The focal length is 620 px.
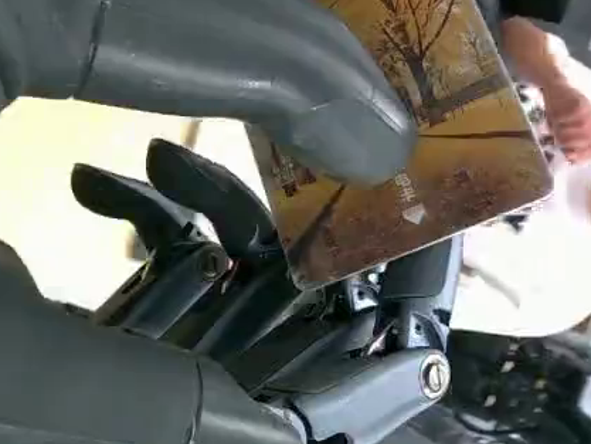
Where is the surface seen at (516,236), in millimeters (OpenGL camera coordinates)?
(424, -27, -1128)

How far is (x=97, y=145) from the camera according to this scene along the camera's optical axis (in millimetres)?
479

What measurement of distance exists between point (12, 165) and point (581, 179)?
0.985m

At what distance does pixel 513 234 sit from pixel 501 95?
107.8 cm

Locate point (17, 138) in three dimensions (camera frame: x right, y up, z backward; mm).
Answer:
(-172, 52, -421)

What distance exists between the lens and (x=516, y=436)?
1.905 meters

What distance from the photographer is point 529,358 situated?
6.687 ft

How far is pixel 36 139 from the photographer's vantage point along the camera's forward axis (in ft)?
1.423

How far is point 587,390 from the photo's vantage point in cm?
183.1

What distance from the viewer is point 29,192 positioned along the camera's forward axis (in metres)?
0.441

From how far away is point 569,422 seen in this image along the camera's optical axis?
1853 mm

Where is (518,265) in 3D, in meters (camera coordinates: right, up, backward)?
(0.429, -0.085, -1.132)

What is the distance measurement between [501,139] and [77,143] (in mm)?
394

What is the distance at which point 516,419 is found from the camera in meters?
1.934

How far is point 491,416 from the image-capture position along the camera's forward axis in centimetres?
196.3
